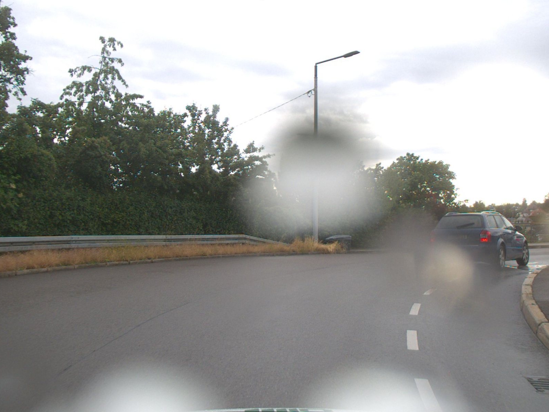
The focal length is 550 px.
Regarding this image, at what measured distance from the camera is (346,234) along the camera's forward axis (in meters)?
29.2

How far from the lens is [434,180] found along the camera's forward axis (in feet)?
177

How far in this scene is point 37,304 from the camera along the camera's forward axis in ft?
27.3

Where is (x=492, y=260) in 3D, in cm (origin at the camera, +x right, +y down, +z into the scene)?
(537, 129, 1383)

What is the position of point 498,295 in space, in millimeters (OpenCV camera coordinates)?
(3853, 1462, 9651)

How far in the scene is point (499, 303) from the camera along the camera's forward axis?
29.2 feet

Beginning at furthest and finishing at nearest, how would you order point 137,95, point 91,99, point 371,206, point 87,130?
1. point 371,206
2. point 137,95
3. point 91,99
4. point 87,130

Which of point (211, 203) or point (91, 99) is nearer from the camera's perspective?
point (91, 99)

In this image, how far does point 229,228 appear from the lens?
2361 cm

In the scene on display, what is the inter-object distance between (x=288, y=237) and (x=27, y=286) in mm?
18344

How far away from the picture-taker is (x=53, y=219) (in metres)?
16.9

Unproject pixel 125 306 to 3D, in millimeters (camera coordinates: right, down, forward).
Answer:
(-2273, 1449, 8367)

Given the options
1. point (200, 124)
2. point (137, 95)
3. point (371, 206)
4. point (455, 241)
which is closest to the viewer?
point (455, 241)

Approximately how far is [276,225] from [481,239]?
1481 cm

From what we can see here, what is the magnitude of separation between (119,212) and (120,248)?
153 inches

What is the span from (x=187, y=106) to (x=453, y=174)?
121ft

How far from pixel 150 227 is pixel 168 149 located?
2.80 metres

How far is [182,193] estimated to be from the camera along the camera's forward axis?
75.7 ft

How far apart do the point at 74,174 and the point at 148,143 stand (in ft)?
9.63

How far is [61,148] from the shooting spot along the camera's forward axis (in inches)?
789

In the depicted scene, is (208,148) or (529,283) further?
(208,148)

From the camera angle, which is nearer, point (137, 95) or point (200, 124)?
point (137, 95)

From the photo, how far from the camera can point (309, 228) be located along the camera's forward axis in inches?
1114
